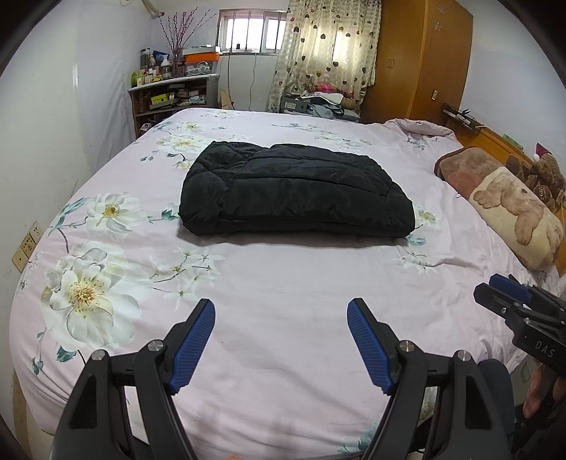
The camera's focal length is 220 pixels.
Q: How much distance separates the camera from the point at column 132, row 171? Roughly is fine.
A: 46cm
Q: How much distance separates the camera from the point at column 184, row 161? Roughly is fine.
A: 54cm
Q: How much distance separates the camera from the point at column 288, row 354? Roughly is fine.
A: 25cm
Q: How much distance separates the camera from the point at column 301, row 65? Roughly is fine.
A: 150cm
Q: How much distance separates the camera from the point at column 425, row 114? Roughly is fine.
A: 116cm
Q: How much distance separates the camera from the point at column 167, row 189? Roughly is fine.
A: 44cm
